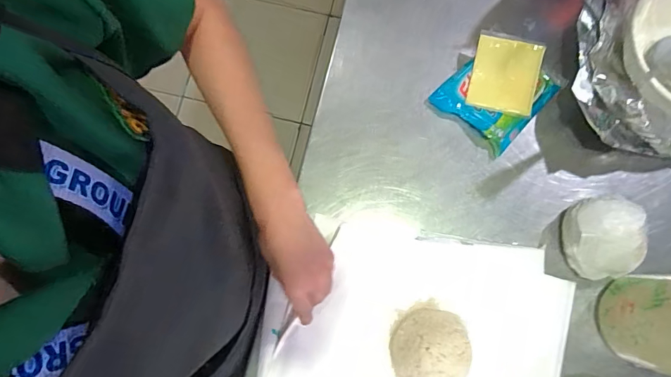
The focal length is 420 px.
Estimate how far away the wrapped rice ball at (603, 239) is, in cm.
46.0
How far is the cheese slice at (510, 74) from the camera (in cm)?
49.0
